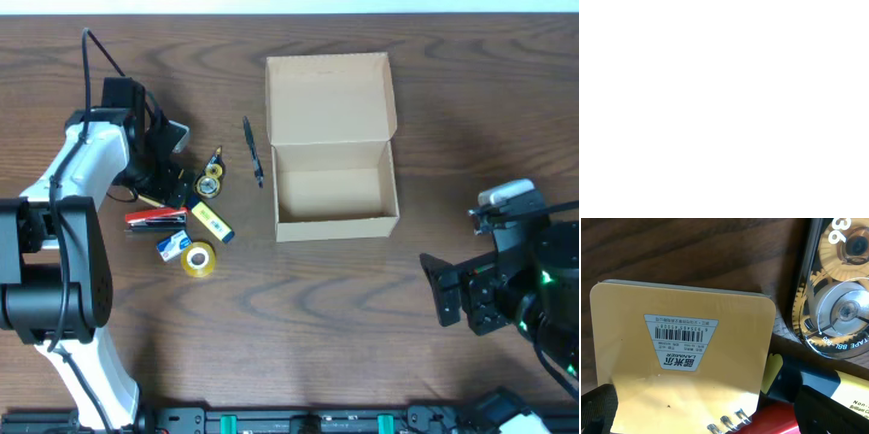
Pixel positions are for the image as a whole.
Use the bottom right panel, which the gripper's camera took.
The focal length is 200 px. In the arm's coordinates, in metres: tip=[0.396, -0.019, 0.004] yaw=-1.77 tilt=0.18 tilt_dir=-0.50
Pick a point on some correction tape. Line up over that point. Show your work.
Correction tape: pixel (844, 296)
Spot straight below the gripper: (702, 395)
Gap right in the image ≈ 0.064 m
Gap up in the image ≈ 0.048 m
Image right, in the arm's axes = (cos(yaw), sin(yaw)) = (cos(-1.77), sin(-1.77)) = (-0.198, -0.980)
Image up, in the arm's axes = (-sin(yaw), cos(yaw)) = (0.980, -0.198)
Move = gap right × image right + gap up × image up = 0.064 × (-0.198, -0.980) + 0.048 × (0.980, -0.198) = (0.034, -0.072) m
Target = tip + move = (0.396, -0.019) + (0.034, -0.072) = (0.430, -0.091) m
Distance to move = √(0.034² + (-0.072)²) = 0.080 m
Lined up to begin with (within 0.02 m)? 0.080 ≥ 0.02, so no
